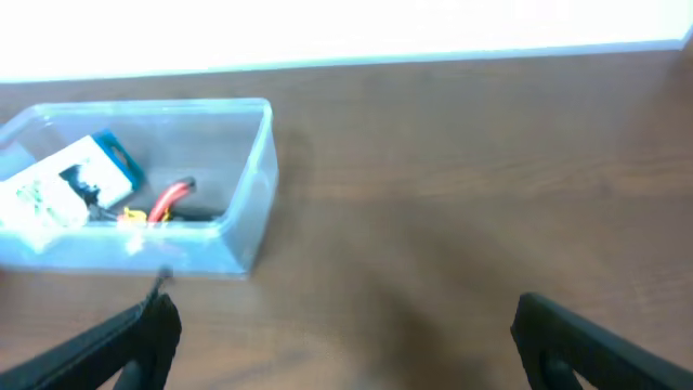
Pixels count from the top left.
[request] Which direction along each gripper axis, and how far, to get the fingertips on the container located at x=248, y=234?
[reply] In the end effector's frame, the offset from the fingertips to the container located at x=248, y=234 is 10.1 centimeters left, 12.1 centimeters down and 24.5 centimeters forward.
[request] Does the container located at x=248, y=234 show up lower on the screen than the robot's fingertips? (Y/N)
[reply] N.
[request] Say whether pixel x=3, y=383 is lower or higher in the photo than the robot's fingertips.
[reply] Pixel x=3, y=383 is lower in the photo.
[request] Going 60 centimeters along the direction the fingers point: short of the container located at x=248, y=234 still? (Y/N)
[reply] N.
